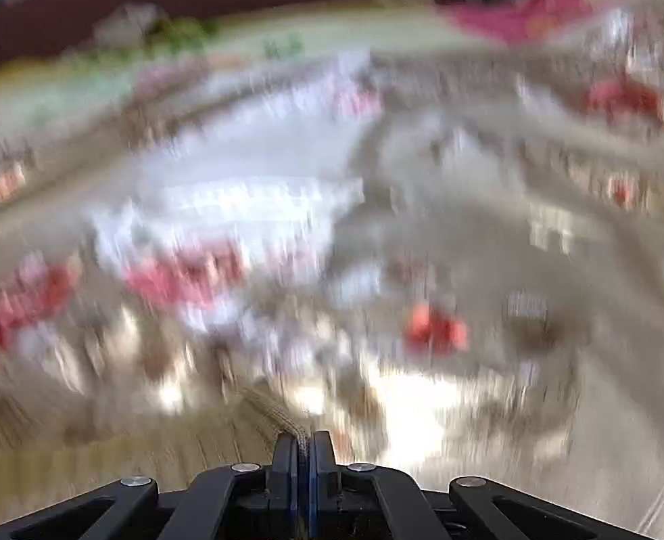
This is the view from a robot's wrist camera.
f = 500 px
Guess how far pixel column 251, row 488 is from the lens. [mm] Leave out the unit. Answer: 94
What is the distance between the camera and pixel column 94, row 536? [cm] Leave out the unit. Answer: 6.0
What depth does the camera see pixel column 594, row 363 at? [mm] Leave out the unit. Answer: 205
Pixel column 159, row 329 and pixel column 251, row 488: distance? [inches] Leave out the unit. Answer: 7.0
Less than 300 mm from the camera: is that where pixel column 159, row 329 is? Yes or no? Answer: yes
